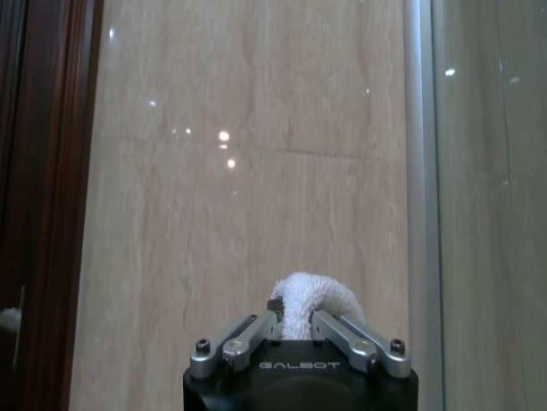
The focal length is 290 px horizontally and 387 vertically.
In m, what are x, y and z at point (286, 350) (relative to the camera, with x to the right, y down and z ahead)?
(0.007, 0.052, 0.139)

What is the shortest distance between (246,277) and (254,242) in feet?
0.134

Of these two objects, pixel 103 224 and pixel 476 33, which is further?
pixel 476 33

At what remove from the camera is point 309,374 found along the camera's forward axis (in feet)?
0.397

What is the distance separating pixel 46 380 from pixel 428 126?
0.609 meters

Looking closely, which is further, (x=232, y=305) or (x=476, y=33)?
(x=476, y=33)

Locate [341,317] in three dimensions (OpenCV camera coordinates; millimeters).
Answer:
(39, 48, 164)

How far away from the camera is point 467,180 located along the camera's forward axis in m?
0.481

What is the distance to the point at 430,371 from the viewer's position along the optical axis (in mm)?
402

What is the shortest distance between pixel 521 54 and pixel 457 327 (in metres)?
0.397

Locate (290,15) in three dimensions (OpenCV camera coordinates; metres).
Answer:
(0.029, -0.240, 0.494)

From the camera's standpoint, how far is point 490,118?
1.659 ft

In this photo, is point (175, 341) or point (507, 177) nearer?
point (175, 341)

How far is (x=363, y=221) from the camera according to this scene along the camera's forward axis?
0.462 metres

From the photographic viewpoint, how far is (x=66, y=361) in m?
0.389

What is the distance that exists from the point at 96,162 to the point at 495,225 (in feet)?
2.118

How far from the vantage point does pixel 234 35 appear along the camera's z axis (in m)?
0.480

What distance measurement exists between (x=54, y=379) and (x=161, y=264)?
0.560 feet

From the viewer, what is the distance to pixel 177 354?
41.5cm

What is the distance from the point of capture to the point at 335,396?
0.111 m

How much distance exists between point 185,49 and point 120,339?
1.124ft
